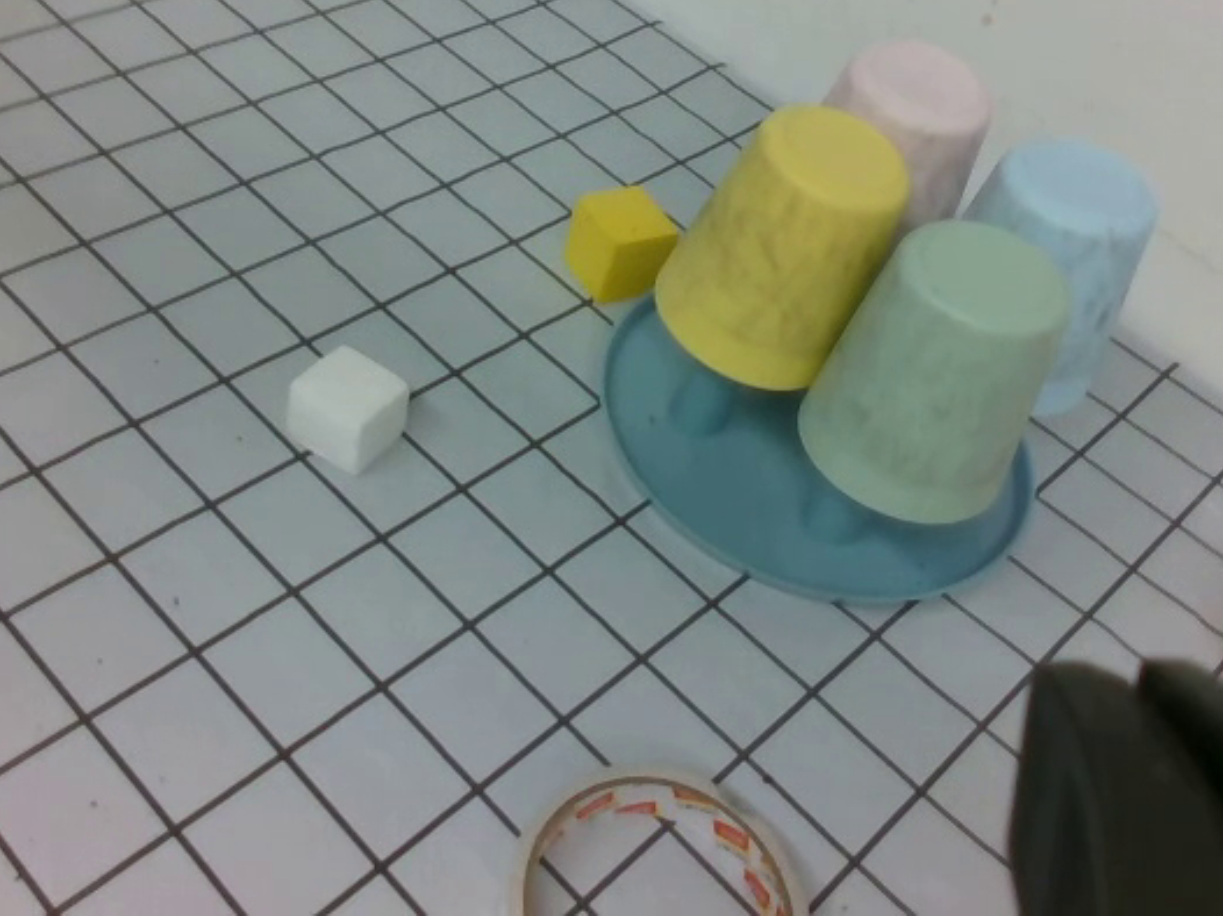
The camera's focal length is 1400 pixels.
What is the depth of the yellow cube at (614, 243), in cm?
61.5
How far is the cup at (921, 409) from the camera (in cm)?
47.0
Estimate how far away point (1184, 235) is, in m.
0.64
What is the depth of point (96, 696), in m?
0.44
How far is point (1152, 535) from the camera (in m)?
0.58
